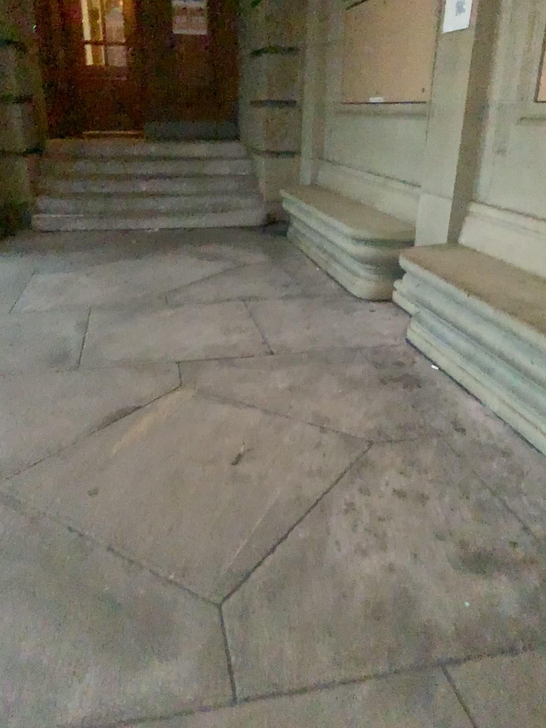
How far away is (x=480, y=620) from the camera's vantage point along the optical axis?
5.07ft

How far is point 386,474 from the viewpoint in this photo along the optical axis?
216 centimetres

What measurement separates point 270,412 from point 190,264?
2642 mm

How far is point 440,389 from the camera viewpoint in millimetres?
2818

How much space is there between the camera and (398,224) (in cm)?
408

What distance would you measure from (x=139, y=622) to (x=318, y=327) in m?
2.33

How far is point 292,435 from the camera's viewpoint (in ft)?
7.97

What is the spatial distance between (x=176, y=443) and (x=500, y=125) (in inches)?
91.0

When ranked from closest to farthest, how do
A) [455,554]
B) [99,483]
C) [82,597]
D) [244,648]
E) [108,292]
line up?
[244,648] → [82,597] → [455,554] → [99,483] → [108,292]

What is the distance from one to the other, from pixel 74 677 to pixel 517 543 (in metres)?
1.29

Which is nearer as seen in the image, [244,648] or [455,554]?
[244,648]

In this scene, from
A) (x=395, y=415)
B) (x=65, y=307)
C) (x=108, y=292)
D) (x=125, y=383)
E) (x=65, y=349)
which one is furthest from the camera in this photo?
(x=108, y=292)

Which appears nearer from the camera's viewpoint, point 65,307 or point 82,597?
point 82,597

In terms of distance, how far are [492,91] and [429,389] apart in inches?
64.0

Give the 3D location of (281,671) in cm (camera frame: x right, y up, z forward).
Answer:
(2, -73, 140)

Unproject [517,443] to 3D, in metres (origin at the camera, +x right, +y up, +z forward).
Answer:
(0.96, -0.34, 2.36)

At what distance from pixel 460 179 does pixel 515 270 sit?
0.71 meters

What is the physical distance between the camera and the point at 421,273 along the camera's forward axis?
3.07 m

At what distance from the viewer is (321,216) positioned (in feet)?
15.8

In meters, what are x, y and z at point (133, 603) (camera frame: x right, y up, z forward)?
(-0.37, -0.65, 1.59)

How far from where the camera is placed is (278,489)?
208 centimetres

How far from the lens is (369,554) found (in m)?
1.77

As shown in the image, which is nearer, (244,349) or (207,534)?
(207,534)
